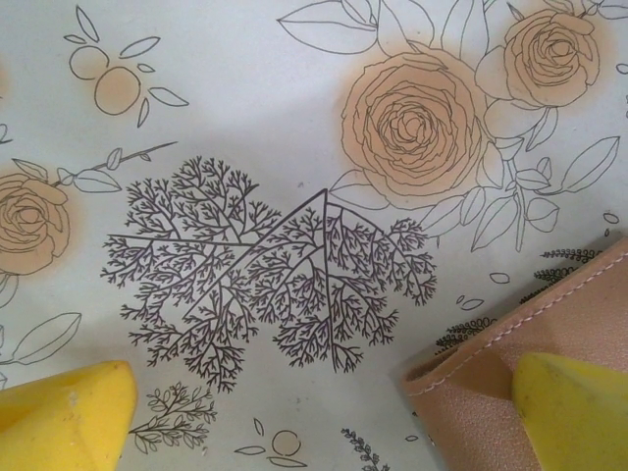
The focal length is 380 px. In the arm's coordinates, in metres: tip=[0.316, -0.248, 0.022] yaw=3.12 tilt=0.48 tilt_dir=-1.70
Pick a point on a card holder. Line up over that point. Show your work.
Card holder: pixel (549, 338)
Spot straight below the gripper: (323, 366)
Error right in the picture ≈ 0.056 m
Error up in the picture ≈ 0.008 m
Picture right, in the arm's axes = (cos(yaw), sin(yaw)) = (cos(3.12), sin(3.12)) = (-1.000, 0.022)
Picture up, in the arm's axes = (-sin(yaw), cos(yaw)) = (-0.022, -1.000)
Move = error right × picture right + error up × picture up = 0.056 × (-1.000, 0.022) + 0.008 × (-0.022, -1.000) = (-0.056, -0.007) m
Target = tip + move = (0.316, -0.248) + (-0.056, -0.007) = (0.260, -0.255) m
Distance to move = √((-0.056)² + (-0.007)²) = 0.056 m
Lined up before the move (within 0.02 m)? 0.056 ≥ 0.02, so no
